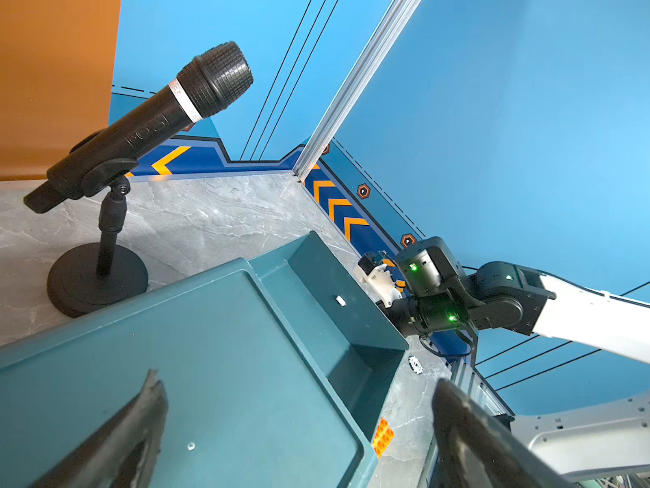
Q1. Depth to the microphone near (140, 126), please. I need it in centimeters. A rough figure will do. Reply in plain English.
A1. The z-distance from the camera to the microphone near (140, 126) is 22 cm.

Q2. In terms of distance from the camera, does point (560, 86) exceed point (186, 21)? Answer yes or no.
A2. yes

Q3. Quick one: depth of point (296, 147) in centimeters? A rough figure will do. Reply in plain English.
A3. The distance from the camera to point (296, 147) comes out to 86 cm.

